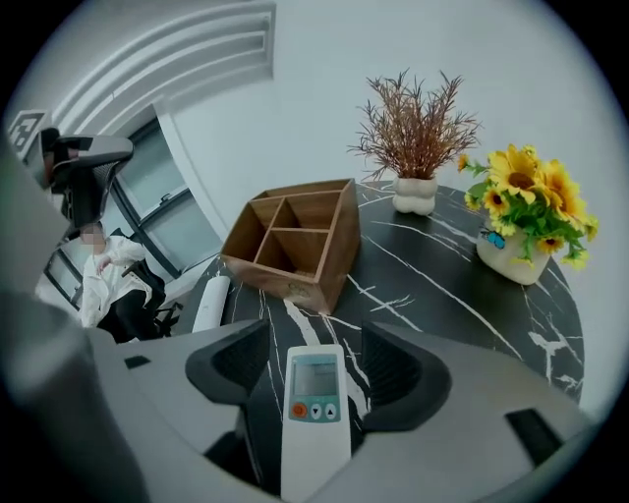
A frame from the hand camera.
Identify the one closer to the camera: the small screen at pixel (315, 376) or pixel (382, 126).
the small screen at pixel (315, 376)

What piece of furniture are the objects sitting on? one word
Table

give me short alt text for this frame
Wrist-camera view of gripper jaws at a white remote, with a wooden organizer and potted plants nearby.

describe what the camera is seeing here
A gripper is positioned around a white remote on a dark marbled table, with a wooden divided organizer and two potted plants behind it and a seated person off to the left.

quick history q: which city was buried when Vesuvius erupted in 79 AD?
Pompeii was buried by the eruption, along with nearby towns such as Herculaneum.

